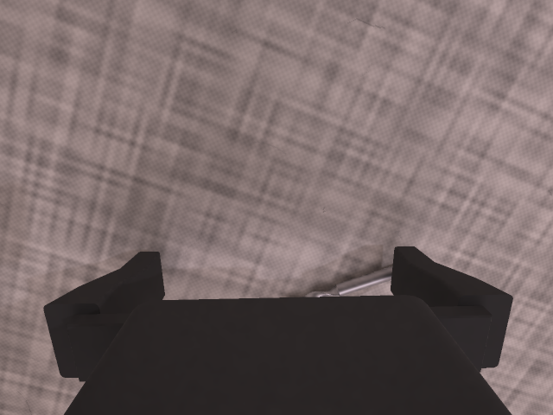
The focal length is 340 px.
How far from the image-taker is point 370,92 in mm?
143

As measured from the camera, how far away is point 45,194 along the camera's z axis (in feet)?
0.50

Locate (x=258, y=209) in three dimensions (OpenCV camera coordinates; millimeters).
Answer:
(-8, 1, 157)

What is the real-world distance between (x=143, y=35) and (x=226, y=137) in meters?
0.05

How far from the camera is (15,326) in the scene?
172 mm

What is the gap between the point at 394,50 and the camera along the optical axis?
0.453ft

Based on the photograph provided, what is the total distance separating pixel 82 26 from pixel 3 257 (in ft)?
0.37

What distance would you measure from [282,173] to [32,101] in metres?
0.11

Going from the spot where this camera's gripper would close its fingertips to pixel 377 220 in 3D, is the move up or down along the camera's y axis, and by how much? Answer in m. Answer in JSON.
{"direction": "up", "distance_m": 0.023}

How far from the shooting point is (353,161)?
0.15 meters

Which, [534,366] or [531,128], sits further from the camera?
[534,366]

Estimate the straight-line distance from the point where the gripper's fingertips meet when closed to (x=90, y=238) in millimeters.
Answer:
89

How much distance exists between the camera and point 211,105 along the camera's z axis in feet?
0.47

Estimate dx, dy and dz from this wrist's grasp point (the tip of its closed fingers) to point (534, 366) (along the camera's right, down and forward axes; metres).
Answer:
(0.146, 0.061, 0.038)

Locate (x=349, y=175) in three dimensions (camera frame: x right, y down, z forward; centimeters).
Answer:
(3.3, -1.5, 15.4)

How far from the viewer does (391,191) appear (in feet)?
0.52

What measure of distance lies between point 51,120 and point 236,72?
80 mm

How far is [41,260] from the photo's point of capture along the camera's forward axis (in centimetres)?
16.1

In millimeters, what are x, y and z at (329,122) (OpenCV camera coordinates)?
(23, -37, 146)

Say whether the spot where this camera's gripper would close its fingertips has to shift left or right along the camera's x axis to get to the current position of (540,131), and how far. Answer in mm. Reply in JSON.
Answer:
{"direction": "right", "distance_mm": 117}

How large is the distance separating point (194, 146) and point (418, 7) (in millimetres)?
106

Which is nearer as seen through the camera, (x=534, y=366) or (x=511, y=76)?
(x=511, y=76)

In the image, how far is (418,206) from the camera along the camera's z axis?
0.16 m
